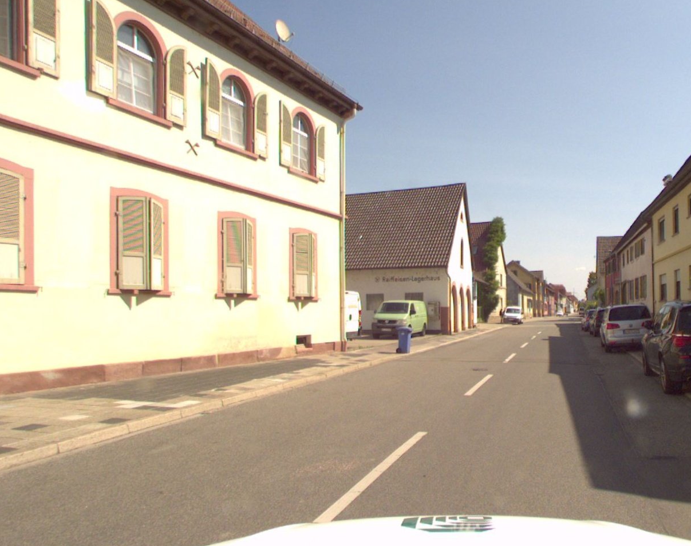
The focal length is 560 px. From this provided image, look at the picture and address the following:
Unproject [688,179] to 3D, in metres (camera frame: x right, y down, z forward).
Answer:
(13.93, -3.78, 20.77)

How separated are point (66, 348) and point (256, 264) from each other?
18.0 ft

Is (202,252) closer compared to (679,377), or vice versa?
(679,377)

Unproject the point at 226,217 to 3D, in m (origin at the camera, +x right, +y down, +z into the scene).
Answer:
(-2.81, -1.31, 14.65)

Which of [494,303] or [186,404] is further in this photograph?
[494,303]

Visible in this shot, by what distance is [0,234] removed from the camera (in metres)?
10.3

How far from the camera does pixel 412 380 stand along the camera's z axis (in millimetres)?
11931

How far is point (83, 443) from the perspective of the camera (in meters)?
6.84

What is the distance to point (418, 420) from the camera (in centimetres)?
744

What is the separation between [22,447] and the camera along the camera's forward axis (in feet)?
21.0

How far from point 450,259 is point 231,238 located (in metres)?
20.6

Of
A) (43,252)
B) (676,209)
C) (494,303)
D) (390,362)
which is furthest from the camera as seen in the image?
(494,303)

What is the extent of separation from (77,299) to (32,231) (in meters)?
1.39

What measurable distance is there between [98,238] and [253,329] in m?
4.78

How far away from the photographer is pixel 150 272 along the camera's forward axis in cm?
1271

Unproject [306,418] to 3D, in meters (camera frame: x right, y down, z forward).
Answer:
(-0.50, 2.04, 7.97)

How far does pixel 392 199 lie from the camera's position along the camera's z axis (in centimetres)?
3937

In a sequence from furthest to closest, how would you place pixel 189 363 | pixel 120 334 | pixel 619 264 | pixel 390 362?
pixel 619 264 > pixel 390 362 > pixel 189 363 > pixel 120 334

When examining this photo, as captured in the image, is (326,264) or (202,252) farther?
(326,264)

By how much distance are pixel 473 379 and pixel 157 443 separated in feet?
22.6

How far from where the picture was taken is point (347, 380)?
1224cm

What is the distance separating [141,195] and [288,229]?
16.2 ft

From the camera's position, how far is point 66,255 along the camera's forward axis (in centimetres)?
1117
